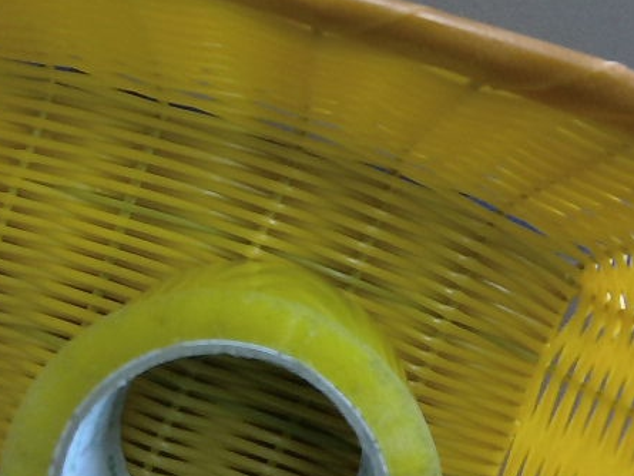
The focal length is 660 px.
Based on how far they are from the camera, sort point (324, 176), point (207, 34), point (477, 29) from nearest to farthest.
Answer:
point (477, 29) → point (207, 34) → point (324, 176)

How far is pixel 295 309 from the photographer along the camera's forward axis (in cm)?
15.4

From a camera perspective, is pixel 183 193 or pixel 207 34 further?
pixel 183 193

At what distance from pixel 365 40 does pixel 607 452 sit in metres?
0.128

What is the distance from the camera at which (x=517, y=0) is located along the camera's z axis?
0.208 metres

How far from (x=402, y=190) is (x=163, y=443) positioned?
10.9 centimetres

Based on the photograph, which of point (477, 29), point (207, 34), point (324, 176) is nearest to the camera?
point (477, 29)

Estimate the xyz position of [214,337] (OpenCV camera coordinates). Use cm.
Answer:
(-2.4, 2.3, 15.3)

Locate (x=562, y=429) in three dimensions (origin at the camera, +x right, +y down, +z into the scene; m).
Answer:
(0.072, 0.056, 0.196)

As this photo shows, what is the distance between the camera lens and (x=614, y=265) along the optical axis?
194 mm

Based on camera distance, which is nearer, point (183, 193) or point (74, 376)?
point (74, 376)

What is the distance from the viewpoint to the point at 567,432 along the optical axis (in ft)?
0.638

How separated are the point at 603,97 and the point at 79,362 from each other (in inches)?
5.29

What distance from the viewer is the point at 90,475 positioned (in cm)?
18.1

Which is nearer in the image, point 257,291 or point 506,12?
point 257,291

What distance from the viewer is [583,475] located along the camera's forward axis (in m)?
0.187

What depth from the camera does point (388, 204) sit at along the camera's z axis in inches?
8.02

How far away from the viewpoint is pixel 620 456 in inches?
7.06

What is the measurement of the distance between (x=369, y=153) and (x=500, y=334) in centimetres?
6.9

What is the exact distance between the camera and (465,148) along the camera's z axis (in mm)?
181

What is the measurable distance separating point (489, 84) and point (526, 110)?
0.039 feet

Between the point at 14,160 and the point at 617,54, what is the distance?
0.194 m

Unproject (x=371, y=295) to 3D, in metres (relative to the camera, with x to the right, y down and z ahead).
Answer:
(0.017, 0.018, 0.206)
